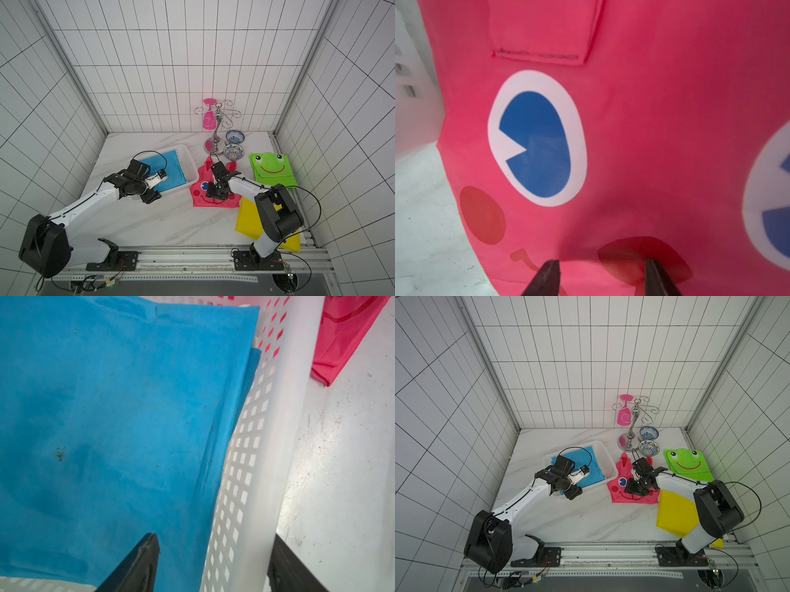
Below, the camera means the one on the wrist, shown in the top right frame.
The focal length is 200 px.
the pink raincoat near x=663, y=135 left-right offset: Right: 2 cm.
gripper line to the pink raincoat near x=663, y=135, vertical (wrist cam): Up: 6 cm.
